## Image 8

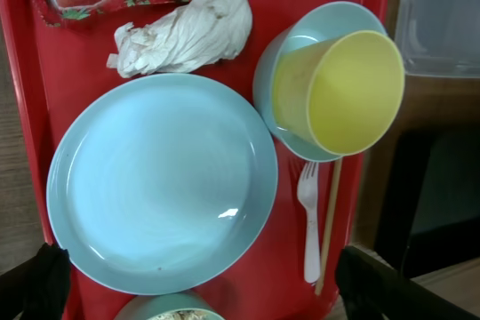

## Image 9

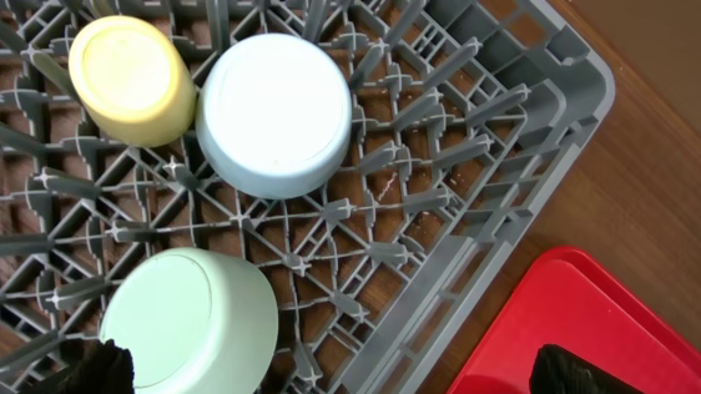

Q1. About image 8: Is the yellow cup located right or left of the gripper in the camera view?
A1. Right.

